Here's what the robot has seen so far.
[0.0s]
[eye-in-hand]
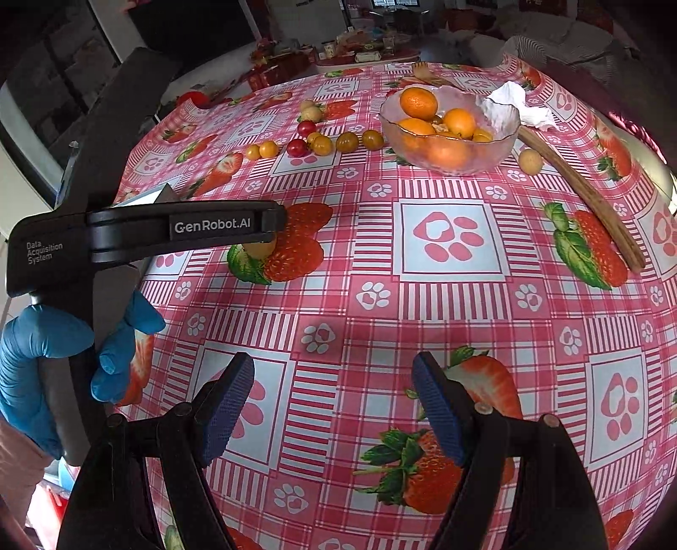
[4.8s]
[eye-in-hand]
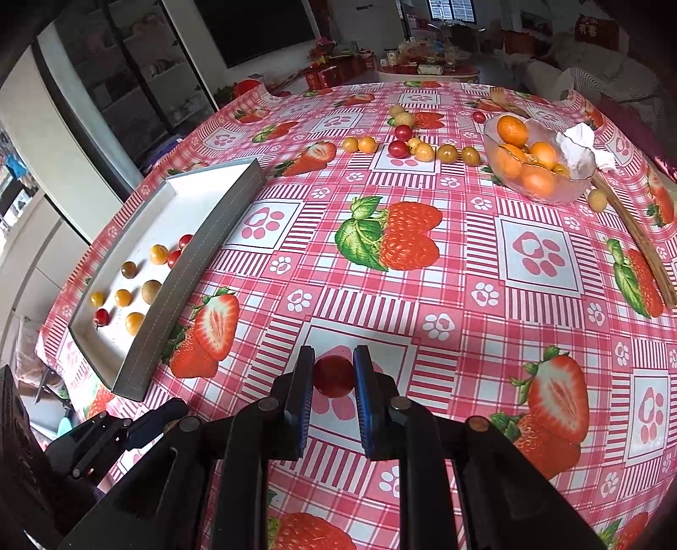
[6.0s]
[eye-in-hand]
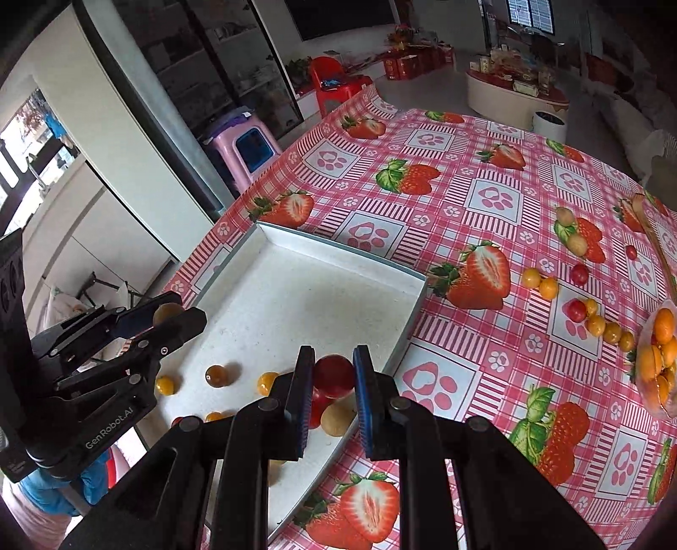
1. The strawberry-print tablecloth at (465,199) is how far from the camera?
Somewhere near 10.9 in.
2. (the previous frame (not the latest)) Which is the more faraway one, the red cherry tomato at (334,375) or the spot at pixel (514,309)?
That's the spot at pixel (514,309).
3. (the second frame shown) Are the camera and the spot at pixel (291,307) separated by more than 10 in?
No
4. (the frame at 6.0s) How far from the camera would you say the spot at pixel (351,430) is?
About 6.3 in from the camera.
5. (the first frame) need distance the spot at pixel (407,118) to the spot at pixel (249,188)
~6.6 in
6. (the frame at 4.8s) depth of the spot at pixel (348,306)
Its depth is about 6.8 in.
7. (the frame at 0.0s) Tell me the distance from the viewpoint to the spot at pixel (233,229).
Approximately 4.0 in.
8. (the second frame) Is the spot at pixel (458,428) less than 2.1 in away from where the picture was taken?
No
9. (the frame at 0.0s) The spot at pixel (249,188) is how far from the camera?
9.5 in or so.
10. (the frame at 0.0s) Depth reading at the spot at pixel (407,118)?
It's roughly 7.2 in from the lens.
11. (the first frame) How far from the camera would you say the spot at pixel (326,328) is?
That's 5.8 in.
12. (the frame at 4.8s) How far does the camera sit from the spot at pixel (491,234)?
The camera is 6.8 in from the spot at pixel (491,234).
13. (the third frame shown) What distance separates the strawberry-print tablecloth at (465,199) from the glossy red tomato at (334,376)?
I get 10.9 in.
